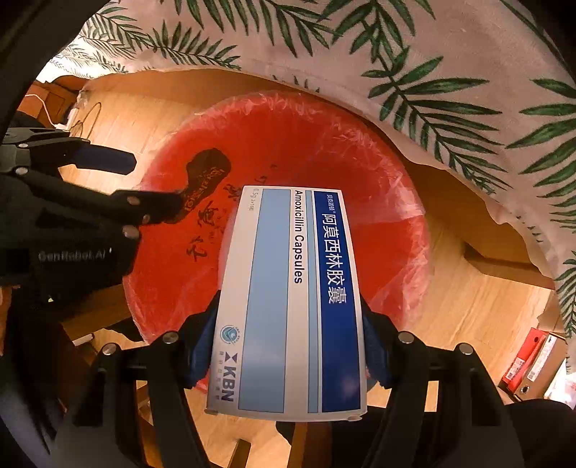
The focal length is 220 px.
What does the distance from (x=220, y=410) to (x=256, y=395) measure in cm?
1.6

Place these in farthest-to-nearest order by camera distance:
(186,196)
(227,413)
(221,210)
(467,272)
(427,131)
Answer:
1. (467,272)
2. (221,210)
3. (186,196)
4. (427,131)
5. (227,413)

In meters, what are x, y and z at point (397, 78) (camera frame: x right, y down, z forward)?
(0.057, -0.081, 0.079)

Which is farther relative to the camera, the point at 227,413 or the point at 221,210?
the point at 221,210

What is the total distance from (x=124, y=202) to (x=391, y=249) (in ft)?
0.626

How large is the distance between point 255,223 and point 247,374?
0.078 metres

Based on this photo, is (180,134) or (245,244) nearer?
(245,244)

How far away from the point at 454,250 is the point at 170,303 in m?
0.545

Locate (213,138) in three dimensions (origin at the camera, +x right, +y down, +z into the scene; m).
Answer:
(-0.072, -0.102, 0.201)

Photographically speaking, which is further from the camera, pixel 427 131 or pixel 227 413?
pixel 427 131

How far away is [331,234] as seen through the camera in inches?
4.66

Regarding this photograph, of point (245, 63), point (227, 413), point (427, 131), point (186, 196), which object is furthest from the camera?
point (186, 196)

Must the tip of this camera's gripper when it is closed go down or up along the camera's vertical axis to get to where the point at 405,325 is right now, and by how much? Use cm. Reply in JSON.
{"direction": "down", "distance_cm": 3.2}

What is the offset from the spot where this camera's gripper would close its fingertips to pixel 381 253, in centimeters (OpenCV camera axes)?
(8.6, -2.4, 5.8)

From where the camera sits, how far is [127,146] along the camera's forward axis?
20.81 inches

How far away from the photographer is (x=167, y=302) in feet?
0.749

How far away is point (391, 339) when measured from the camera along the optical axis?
0.248 feet

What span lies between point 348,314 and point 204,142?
0.671 ft

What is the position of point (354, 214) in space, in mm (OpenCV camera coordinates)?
(74, -26, 227)

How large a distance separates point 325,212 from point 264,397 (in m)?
0.101

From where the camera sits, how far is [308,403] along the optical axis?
0.068 meters

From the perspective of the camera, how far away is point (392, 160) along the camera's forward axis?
0.499 feet

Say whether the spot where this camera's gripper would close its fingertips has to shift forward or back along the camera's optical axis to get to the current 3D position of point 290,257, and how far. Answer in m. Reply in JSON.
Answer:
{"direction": "back", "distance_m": 0.019}

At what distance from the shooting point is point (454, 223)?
353 mm

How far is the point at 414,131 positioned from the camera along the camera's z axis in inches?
4.16

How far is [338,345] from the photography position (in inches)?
3.27

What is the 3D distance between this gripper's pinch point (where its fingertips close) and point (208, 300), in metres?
0.196
